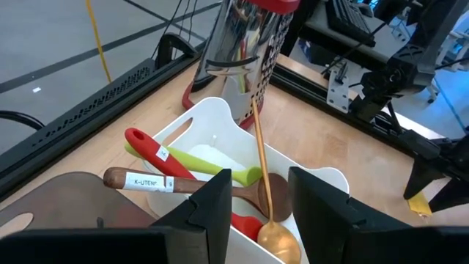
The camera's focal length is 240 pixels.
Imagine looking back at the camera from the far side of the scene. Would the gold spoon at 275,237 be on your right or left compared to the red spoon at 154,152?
Left.
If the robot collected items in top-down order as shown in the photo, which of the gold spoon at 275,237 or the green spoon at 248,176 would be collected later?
The gold spoon.
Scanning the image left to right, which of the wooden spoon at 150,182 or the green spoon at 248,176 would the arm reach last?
The green spoon.
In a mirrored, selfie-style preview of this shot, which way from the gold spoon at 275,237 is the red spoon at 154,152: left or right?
Right.
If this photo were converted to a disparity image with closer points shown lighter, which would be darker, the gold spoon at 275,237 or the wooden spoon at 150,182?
The gold spoon.
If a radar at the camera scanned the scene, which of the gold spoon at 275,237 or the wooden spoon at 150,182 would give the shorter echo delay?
The wooden spoon.
